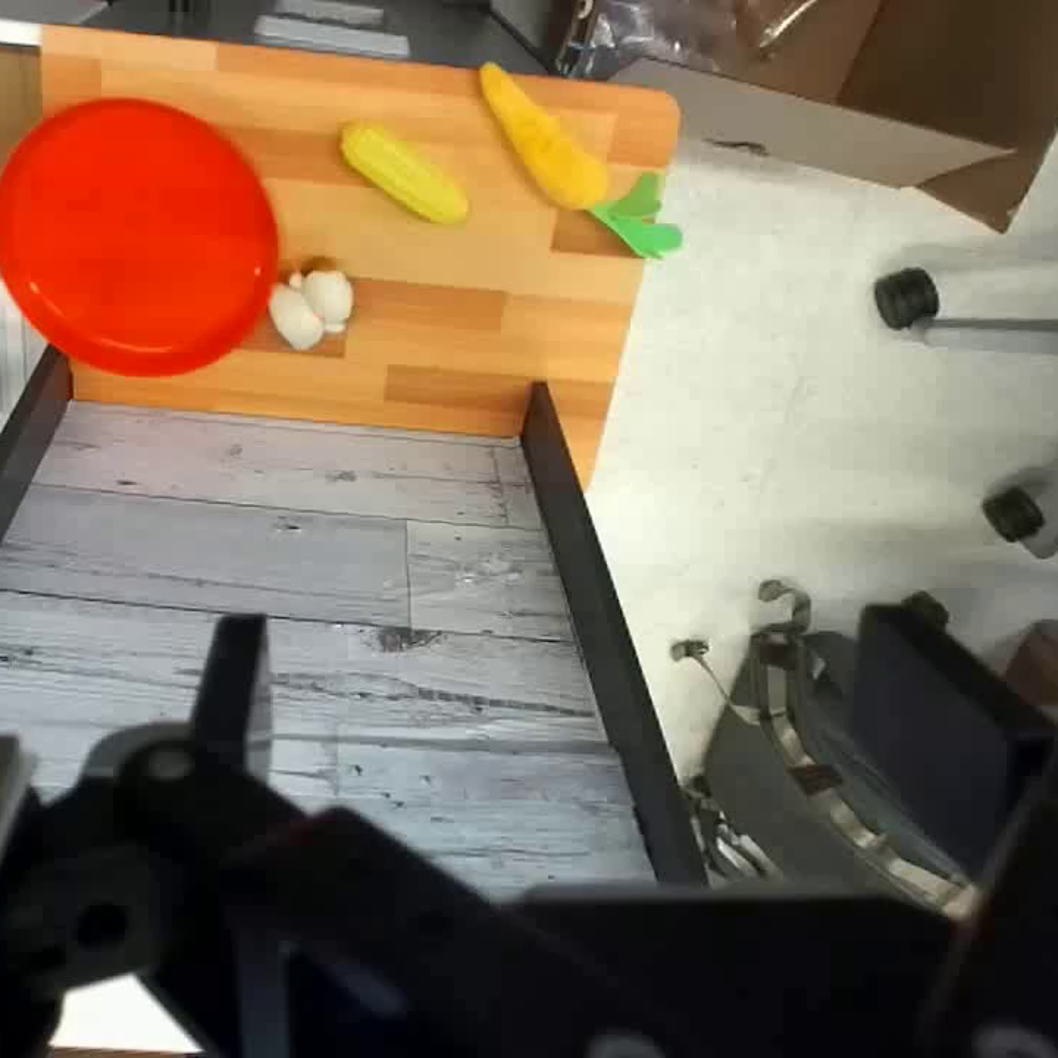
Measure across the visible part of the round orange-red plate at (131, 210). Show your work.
Real span ≈ 17.3 cm
Opposite edges: (134, 100), (134, 373)
Span in pixels = 373 - 100 = 273 px
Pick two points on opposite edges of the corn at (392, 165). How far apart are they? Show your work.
Real span ≈ 9.1 cm
Opposite edges: (344, 129), (463, 218)
Span in pixels = √((463 - 344)² + (218 - 129)²) = 149 px
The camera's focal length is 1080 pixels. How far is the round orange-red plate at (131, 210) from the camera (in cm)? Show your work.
Distance from the camera = focal length × real span / span in pixels = 1080 × 17.3 / 273 = 68.4 cm
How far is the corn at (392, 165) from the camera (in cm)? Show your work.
Distance from the camera = focal length × real span / span in pixels = 1080 × 9.1 / 149 = 66.0 cm
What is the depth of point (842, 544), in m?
1.475
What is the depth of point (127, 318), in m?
0.733
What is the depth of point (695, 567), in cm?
148.5
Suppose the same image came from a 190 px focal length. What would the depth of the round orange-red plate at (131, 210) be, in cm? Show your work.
Distance from the camera = focal length × real span / span in pixels = 190 × 17.3 / 273 = 12.0 cm
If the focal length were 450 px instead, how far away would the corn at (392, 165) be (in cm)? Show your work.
Distance from the camera = focal length × real span / span in pixels = 450 × 9.1 / 149 = 27.5 cm
